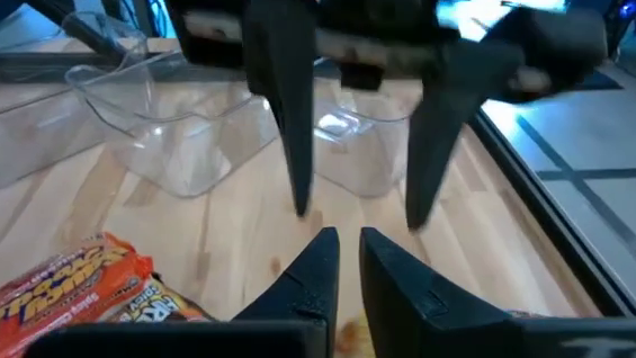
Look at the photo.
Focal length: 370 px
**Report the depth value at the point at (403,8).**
157 mm.

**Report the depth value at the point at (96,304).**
228 mm.

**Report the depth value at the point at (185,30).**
167 mm.

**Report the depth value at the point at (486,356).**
44 mm.

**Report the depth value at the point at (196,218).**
379 mm.

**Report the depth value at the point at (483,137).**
503 mm.

